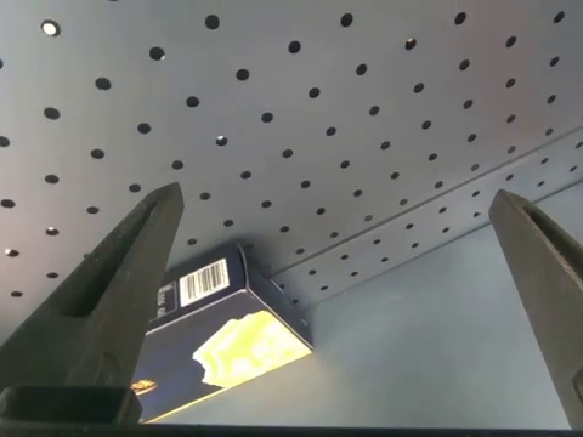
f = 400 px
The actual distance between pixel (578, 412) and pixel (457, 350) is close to 0.183 m.
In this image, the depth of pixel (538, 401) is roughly 0.222 m.
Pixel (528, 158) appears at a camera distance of 0.259 m.
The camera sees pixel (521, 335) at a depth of 0.246 m.
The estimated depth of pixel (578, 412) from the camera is 0.083 m.
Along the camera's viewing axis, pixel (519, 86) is 0.217 m out.
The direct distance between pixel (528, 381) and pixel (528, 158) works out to 0.141 m.
